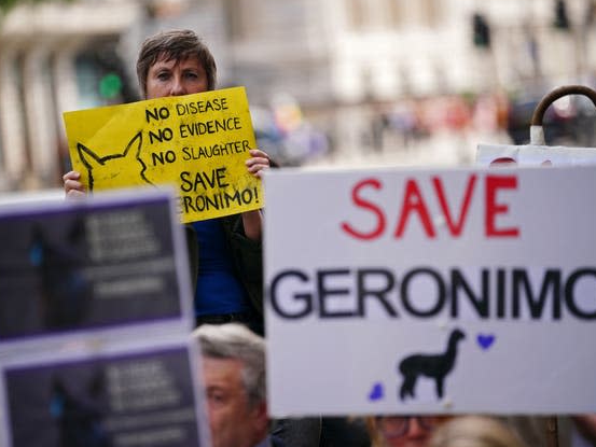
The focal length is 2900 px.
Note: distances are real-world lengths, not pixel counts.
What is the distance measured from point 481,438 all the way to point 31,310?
118 centimetres

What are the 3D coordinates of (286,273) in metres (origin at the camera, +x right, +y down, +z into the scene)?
(-0.03, 0.12, 6.99)

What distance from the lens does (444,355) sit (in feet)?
23.0

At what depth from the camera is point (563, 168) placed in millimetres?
7014

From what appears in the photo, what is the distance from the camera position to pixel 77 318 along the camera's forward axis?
650 centimetres

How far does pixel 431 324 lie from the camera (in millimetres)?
7010

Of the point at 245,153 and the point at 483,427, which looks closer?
the point at 483,427

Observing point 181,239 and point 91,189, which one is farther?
point 91,189

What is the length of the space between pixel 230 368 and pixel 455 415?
27.8 inches

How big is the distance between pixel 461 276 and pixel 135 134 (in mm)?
2168

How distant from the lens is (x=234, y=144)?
9298 millimetres

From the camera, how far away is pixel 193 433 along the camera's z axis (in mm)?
6526

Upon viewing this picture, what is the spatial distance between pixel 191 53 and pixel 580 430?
5.57ft

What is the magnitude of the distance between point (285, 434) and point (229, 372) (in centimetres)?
124

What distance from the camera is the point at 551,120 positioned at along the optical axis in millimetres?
61434

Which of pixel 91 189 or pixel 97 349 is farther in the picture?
pixel 91 189

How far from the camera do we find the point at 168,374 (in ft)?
21.3

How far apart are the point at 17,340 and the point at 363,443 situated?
2065mm

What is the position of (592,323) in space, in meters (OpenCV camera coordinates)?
(0.71, 0.24, 7.02)

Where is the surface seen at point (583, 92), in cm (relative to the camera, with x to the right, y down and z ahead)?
(96, -44, 975)

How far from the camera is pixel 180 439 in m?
6.51
